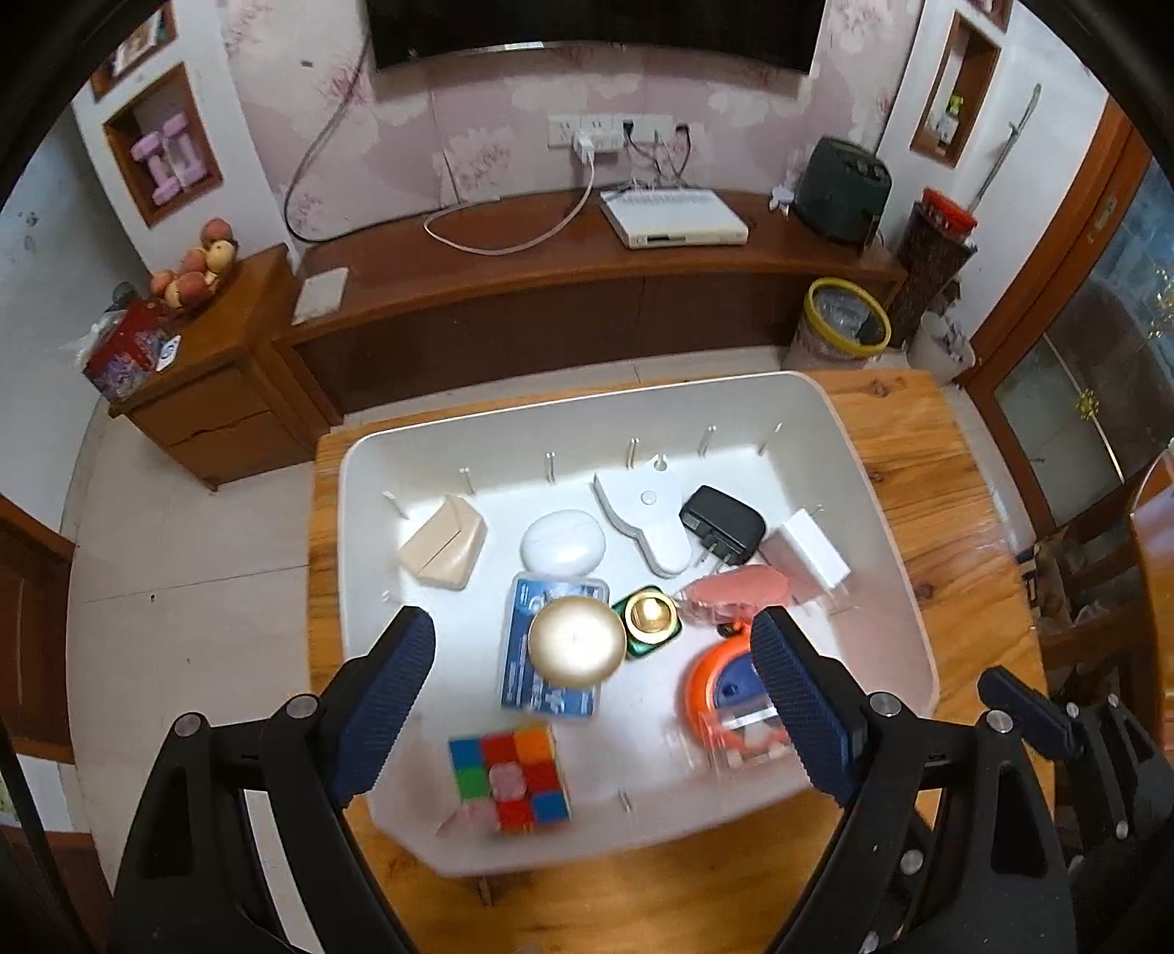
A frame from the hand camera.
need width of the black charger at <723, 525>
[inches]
Approx. 1.6 in.

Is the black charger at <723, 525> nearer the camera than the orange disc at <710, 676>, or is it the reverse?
The orange disc.

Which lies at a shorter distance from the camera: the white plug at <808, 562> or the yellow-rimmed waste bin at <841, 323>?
The white plug.

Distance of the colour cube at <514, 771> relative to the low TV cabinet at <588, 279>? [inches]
Approx. 36.4 in.

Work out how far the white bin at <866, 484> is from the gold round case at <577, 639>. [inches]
Approx. 7.8 in.

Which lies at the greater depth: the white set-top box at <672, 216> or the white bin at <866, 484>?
The white set-top box.

